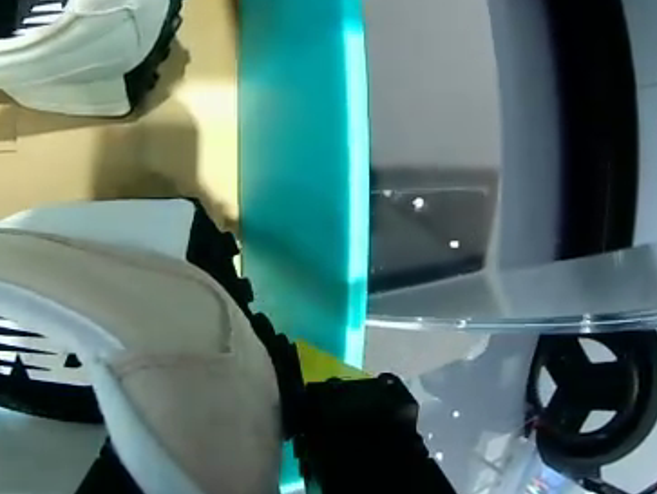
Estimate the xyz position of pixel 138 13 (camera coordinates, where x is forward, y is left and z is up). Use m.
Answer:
(0.114, 0.071, 0.089)

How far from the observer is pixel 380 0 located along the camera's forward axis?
0.900ft

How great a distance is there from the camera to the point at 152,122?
0.208 m

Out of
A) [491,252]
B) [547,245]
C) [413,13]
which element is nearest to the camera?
[413,13]

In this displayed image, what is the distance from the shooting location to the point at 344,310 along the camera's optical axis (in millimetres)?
135

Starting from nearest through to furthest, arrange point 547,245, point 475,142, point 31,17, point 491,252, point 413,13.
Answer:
1. point 31,17
2. point 413,13
3. point 475,142
4. point 491,252
5. point 547,245

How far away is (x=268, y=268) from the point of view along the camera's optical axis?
0.666 ft

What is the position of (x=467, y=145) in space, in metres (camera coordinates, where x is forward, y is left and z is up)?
(0.345, -0.137, 0.094)

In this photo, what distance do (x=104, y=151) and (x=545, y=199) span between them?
0.476 m

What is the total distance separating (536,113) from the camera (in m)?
0.403

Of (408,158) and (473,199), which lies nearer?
(408,158)

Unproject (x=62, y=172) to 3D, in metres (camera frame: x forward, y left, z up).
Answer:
(0.186, 0.158, 0.041)

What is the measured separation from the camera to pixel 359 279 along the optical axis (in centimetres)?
13.3

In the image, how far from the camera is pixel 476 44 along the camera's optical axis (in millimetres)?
337

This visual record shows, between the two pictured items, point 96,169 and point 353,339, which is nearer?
point 353,339

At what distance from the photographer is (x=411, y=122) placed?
30.8cm

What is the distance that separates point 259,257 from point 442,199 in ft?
0.640

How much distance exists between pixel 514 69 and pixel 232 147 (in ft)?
1.126

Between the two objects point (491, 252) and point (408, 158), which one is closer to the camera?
point (408, 158)

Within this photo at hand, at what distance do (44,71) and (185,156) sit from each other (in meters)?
0.111

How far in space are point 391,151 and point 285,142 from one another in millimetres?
155

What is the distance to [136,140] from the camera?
0.674 feet

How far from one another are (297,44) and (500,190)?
30.7 centimetres
